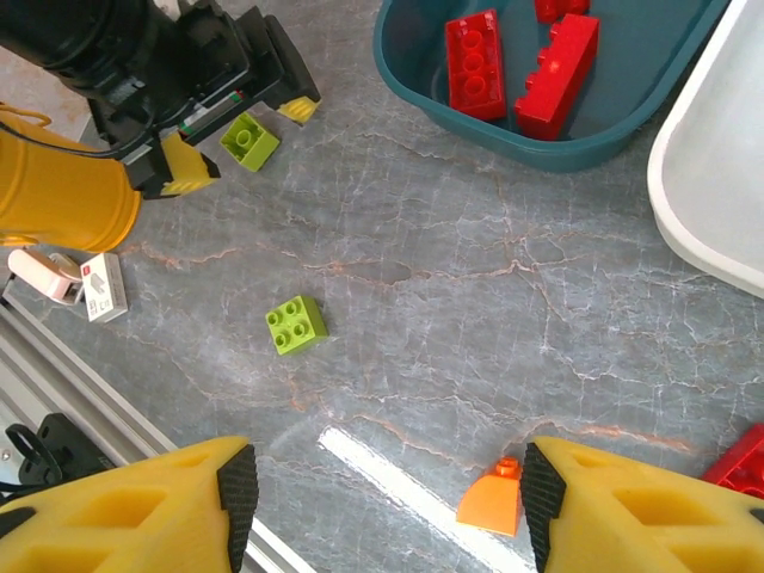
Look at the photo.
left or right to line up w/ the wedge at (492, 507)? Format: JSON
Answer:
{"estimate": "right"}
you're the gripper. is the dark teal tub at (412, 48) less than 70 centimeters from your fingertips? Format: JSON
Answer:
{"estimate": true}
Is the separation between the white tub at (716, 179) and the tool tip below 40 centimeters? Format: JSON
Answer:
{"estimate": true}
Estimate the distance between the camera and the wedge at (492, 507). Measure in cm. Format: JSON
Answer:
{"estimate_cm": 24.4}
